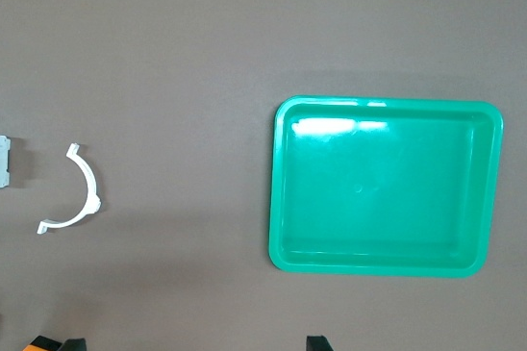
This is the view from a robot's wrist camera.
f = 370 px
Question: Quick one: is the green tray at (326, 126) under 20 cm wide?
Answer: no

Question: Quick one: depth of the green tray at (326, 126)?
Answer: 57.0 cm

